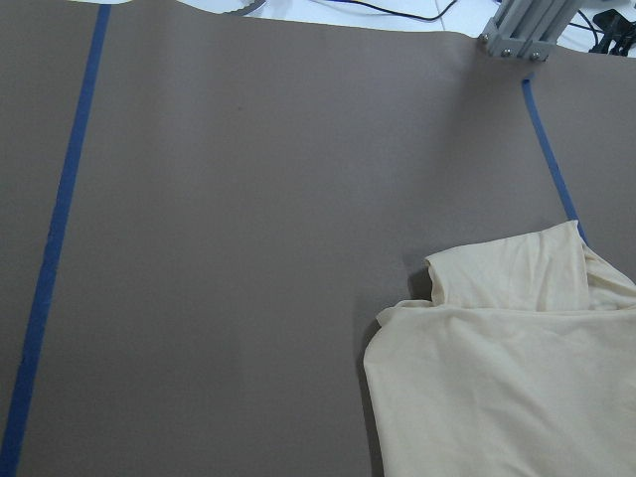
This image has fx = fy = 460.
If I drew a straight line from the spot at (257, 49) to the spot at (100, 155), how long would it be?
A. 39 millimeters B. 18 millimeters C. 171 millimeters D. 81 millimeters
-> C
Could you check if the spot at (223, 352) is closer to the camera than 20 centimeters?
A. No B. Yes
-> A
